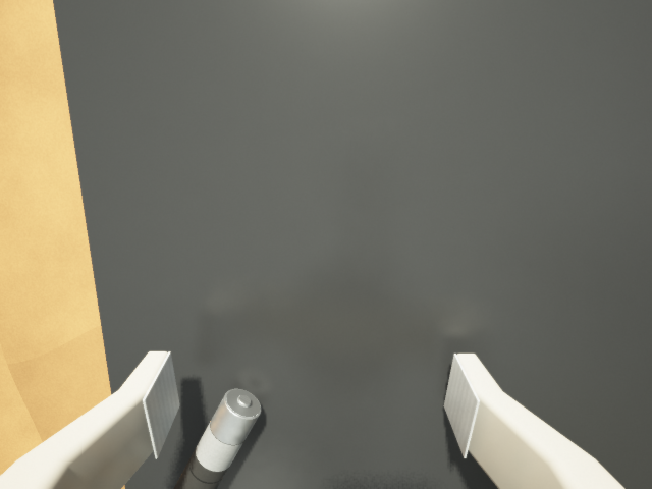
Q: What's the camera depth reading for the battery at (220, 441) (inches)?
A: 5.2 inches
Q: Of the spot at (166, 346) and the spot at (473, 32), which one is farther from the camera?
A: the spot at (166, 346)
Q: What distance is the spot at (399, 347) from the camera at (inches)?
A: 5.3 inches
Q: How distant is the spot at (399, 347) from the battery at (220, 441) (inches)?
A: 2.8 inches
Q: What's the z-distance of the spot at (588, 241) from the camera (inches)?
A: 4.8 inches
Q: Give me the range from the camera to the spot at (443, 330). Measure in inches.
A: 5.2 inches
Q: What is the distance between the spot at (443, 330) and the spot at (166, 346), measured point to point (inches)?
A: 4.0 inches
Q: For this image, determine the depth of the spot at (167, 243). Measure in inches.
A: 5.3 inches
